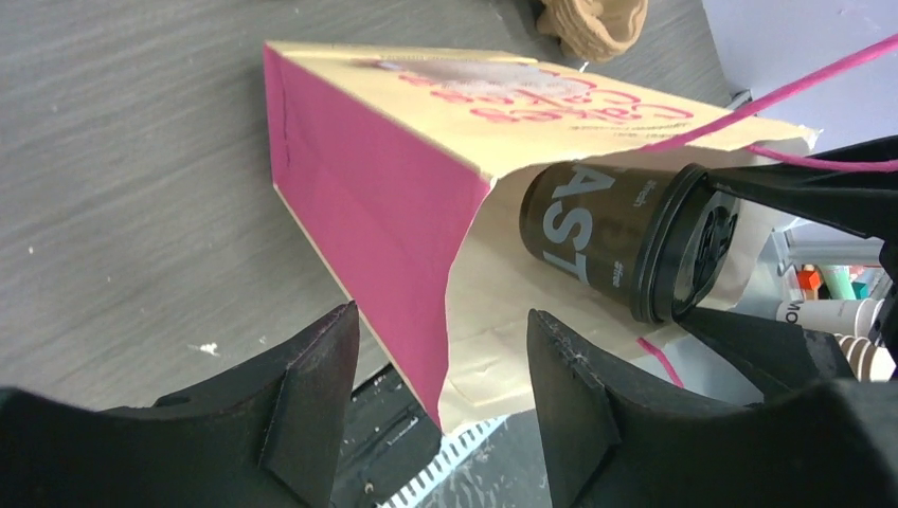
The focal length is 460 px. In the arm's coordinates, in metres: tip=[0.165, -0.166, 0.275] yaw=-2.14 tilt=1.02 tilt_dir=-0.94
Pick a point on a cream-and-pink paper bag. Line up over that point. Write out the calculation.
Cream-and-pink paper bag: pixel (361, 191)
Going straight down, the gripper lands at: (418, 308)
Error right in the picture ≈ -0.007 m
Error up in the picture ≈ 0.049 m
Picture right, in the arm's axes = (cos(yaw), sin(yaw)) = (cos(-2.14), sin(-2.14)) = (-0.539, -0.842)
Picture up, in the arm's axes = (-sin(yaw), cos(yaw)) = (0.842, -0.539)
Move = error right · picture right + error up · picture up = -0.007 · (-0.539, -0.842) + 0.049 · (0.842, -0.539) = (0.045, -0.021) m
Target = tip + move = (0.165, -0.166) + (0.045, -0.021) = (0.210, -0.187) m
Distance to move = √(0.045² + (-0.021)²) = 0.050 m
Lined up before the move (within 0.02 m)? 0.050 ≥ 0.02, so no
